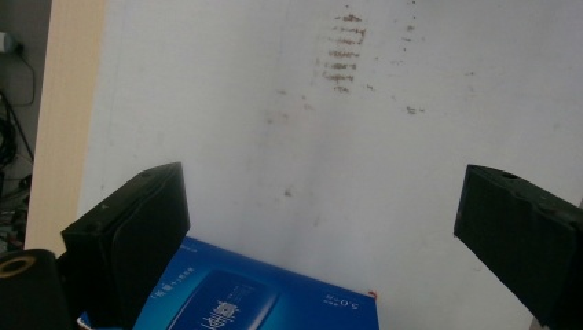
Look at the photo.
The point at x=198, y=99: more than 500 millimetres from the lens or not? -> no
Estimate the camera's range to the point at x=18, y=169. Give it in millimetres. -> 1175 millimetres
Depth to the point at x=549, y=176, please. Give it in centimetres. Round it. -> 26 centimetres
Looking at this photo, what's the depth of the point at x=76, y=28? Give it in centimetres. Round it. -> 35 centimetres
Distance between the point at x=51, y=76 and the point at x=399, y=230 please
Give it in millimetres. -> 444 millimetres
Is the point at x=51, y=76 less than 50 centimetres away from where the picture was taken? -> yes
